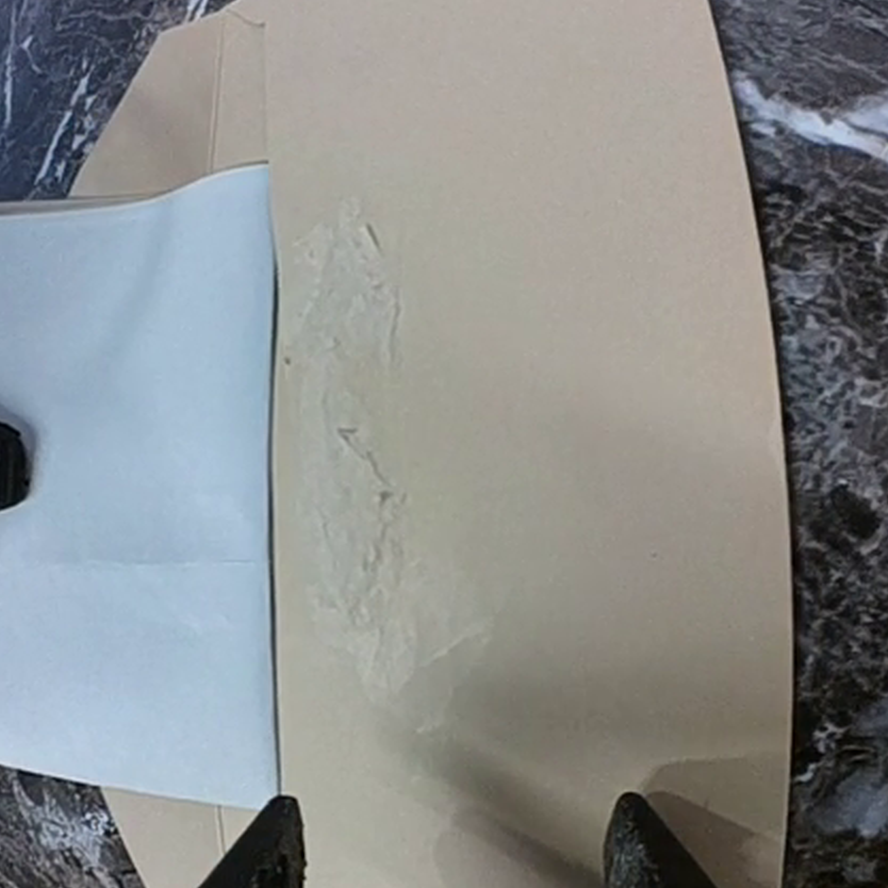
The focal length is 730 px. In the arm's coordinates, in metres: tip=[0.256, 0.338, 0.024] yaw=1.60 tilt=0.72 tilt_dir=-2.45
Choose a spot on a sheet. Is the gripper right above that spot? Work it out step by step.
Sheet: at (101, 616)
Where the gripper would land: (495, 803)
Offset right in the image ≈ -0.086 m
Offset up in the image ≈ 0.025 m
Image right, in the arm's axes = (cos(yaw), sin(yaw)) = (cos(1.60), sin(1.60)) = (-0.029, 1.000)
Image up, in the arm's axes = (-sin(yaw), cos(yaw)) = (-1.000, -0.029)
Move = offset right × image right + offset up × image up = -0.086 × (-0.029, 1.000) + 0.025 × (-1.000, -0.029) = (-0.023, -0.087) m
Goal = tip + move = (0.256, 0.338) + (-0.023, -0.087) = (0.233, 0.251) m
Distance to move = √((-0.023)² + (-0.087)²) = 0.090 m
Lined up (within 0.02 m)? 0.090 ≥ 0.02, so no
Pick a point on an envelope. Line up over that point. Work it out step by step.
Envelope: at (531, 527)
Where the gripper would land: (495, 803)
Offset right in the image ≈ 0.006 m
Offset up in the image ≈ 0.043 m
Image right, in the arm's axes = (cos(yaw), sin(yaw)) = (cos(1.60), sin(1.60)) = (-0.029, 1.000)
Image up, in the arm's axes = (-sin(yaw), cos(yaw)) = (-1.000, -0.029)
Move = offset right × image right + offset up × image up = 0.006 × (-0.029, 1.000) + 0.043 × (-1.000, -0.029) = (-0.043, 0.005) m
Goal = tip + move = (0.256, 0.338) + (-0.043, 0.005) = (0.213, 0.343) m
Distance to move = √((-0.043)² + 0.005²) = 0.043 m
Lined up before moving (within 0.02 m)? 0.043 ≥ 0.02, so no
